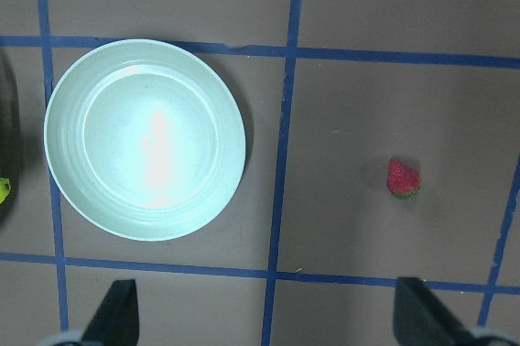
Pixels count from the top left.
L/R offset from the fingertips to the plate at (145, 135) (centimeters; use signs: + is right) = -11
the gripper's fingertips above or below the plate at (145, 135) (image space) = below
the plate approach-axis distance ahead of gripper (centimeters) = 28
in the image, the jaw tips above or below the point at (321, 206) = below
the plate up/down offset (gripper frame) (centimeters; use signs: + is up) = +3
